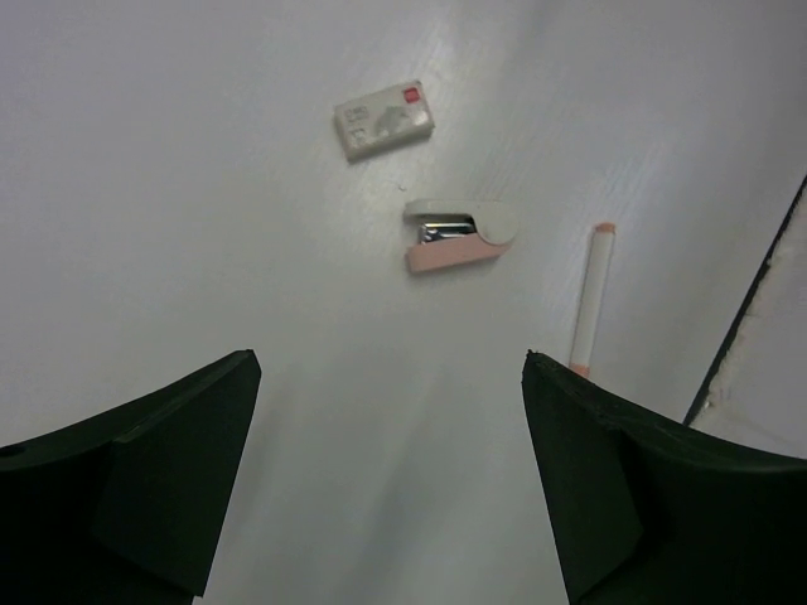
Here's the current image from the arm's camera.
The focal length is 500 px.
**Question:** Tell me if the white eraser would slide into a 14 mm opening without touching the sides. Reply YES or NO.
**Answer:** NO

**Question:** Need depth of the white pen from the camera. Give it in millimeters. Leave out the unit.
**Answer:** 317

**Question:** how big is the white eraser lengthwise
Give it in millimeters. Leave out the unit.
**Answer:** 56

